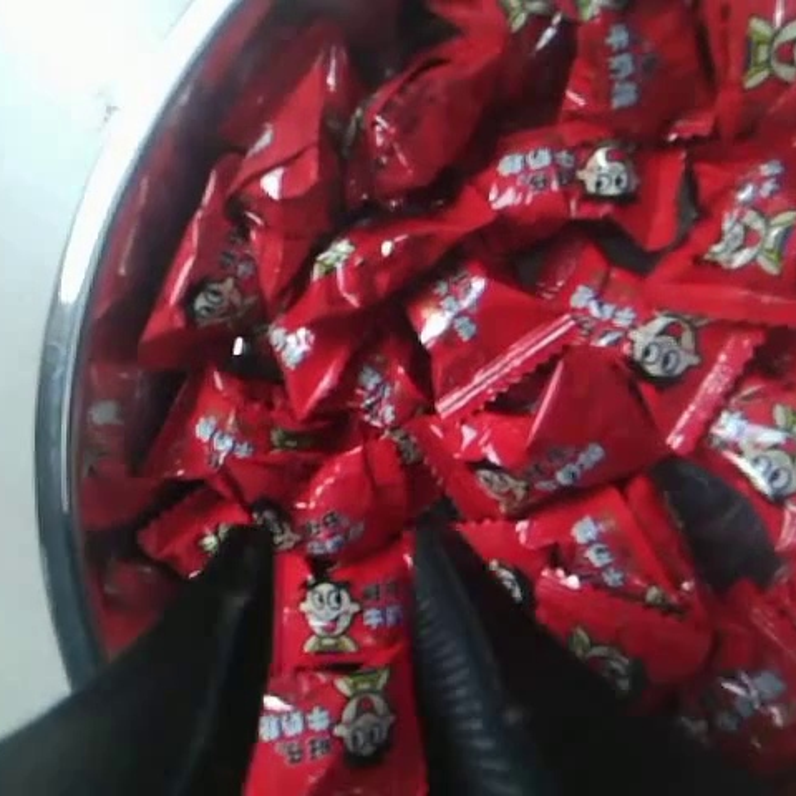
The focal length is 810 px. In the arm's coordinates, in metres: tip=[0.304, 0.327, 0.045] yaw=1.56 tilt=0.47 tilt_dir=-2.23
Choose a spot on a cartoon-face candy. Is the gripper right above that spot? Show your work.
Cartoon-face candy: pixel (783, 50)
Spot straight below the gripper: (430, 505)
Offset right in the image ≈ 0.058 m
Offset up in the image ≈ 0.083 m
Image right, in the arm's axes = (cos(yaw), sin(yaw)) = (cos(1.56), sin(1.56)) = (0.011, 1.000)
Image up, in the arm's axes = (-sin(yaw), cos(yaw)) = (-1.000, 0.011)
Move = offset right * image right + offset up * image up = 0.058 * (0.011, 1.000) + 0.083 * (-1.000, 0.011) = (-0.082, 0.059) m
New position = tip + move = (0.304, 0.327) + (-0.082, 0.059) = (0.222, 0.386) m
Distance to move = sqrt((-0.082)^2 + 0.059^2) = 0.101 m
Lined up (within 0.02 m)? 0.101 >= 0.02, so no
